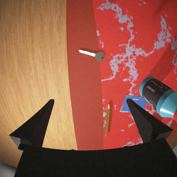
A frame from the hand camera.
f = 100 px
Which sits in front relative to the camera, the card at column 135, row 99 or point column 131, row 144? the card at column 135, row 99
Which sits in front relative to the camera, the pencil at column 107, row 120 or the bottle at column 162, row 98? the bottle
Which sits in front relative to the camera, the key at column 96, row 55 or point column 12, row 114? the key at column 96, row 55
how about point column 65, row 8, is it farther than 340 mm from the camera yes
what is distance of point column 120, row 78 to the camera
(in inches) approx. 8.7 in
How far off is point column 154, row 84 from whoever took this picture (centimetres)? approx. 19.1 cm
